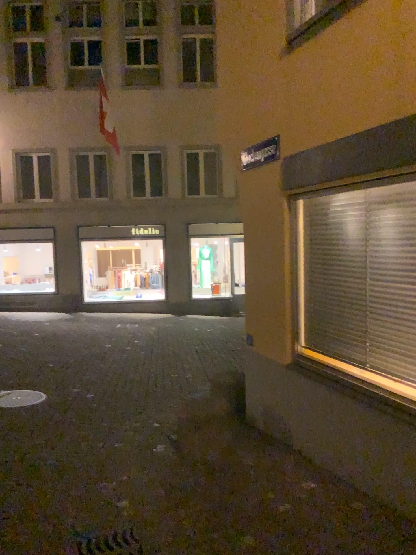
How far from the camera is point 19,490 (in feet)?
11.6

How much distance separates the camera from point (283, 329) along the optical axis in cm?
421

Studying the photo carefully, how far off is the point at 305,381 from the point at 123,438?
1.93m

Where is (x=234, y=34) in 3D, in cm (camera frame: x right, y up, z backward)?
(29, 255, -498)

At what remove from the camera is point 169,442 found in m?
4.39

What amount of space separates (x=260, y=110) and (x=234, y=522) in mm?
3518

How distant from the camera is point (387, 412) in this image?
3.04 metres

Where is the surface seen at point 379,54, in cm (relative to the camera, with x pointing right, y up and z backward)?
(109, 138, -294)

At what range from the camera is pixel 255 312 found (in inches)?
189

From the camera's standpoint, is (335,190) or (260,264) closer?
(335,190)

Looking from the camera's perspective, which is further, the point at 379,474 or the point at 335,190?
the point at 335,190

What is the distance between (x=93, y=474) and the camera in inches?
150

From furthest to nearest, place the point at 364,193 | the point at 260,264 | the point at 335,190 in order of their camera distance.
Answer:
the point at 260,264 → the point at 335,190 → the point at 364,193

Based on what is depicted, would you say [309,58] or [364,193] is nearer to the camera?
[364,193]

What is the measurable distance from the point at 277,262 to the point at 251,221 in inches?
27.3

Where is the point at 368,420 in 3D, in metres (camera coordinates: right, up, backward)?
(1.11, -1.03, -3.18)

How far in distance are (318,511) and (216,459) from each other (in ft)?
3.60

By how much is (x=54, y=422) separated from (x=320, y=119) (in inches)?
159

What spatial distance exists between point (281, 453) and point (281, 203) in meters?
2.19

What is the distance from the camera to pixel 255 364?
4.79 m

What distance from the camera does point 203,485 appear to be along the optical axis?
3510 millimetres

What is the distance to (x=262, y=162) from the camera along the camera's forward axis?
450 cm

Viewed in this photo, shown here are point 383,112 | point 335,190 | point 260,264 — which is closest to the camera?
point 383,112
